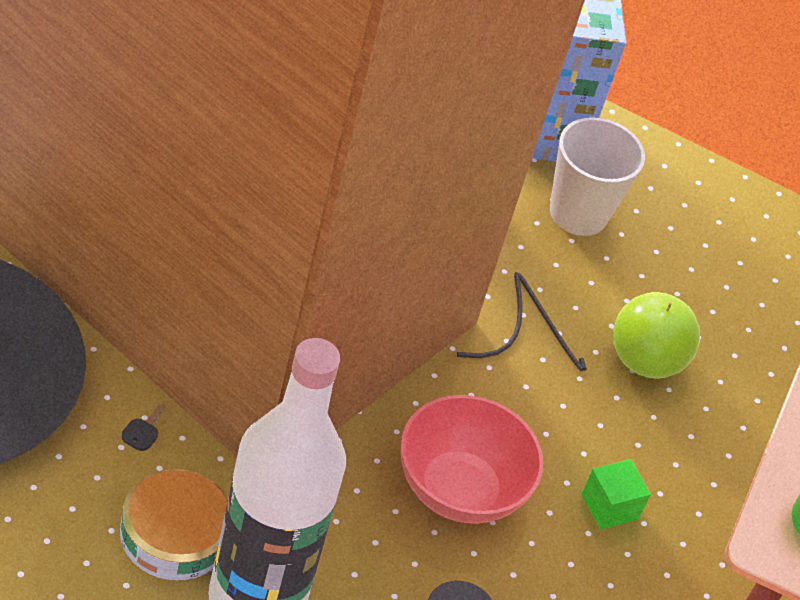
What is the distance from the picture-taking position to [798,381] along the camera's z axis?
61.09 inches

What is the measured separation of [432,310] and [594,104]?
31.1cm

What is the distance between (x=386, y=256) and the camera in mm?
1578

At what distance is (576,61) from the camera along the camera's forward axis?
6.192 ft

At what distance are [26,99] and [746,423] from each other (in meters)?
0.670

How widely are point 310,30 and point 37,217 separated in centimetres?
45.4

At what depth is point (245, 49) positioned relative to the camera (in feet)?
4.658

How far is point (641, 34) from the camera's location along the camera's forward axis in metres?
3.219

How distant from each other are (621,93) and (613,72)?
48.80 inches

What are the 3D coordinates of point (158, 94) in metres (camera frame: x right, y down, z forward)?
(-0.174, -0.148, 1.519)

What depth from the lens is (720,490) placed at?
177.3cm

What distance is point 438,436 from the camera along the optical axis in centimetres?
173.6

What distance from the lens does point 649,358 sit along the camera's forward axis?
5.887ft

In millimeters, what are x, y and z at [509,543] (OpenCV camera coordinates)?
(88, 196, 1699)

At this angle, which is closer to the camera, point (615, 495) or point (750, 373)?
point (615, 495)

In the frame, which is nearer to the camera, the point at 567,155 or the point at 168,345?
the point at 168,345
